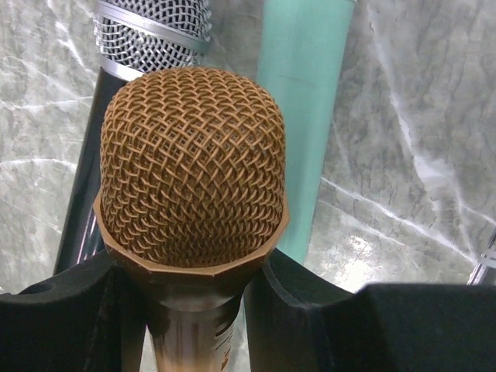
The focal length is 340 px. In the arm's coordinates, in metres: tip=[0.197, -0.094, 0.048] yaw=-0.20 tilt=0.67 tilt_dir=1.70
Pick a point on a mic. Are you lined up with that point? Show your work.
Mic: at (190, 204)
Spot straight below the gripper: (219, 201)
Error right in the picture: about 0.020 m (measured in the arm's xy plane; from this camera angle, the point appears left of the landing spot)
Error up in the picture: about 0.033 m
Picture right, in the arm's axes = (cos(yaw), sin(yaw)) = (cos(-0.20), sin(-0.20)) = (0.980, -0.199)
Picture up, in the arm's axes = (-sin(yaw), cos(yaw)) = (0.199, 0.980)
Move = error right * picture right + error up * picture up = 0.020 * (0.980, -0.199) + 0.033 * (0.199, 0.980) = (0.026, 0.028) m
Target = tip + move = (0.197, -0.094) + (0.026, 0.028) = (0.223, -0.066) m
Distance to move = sqrt(0.026^2 + 0.028^2) = 0.038 m
Lined up (within 0.02 m)? 0.038 >= 0.02, so no
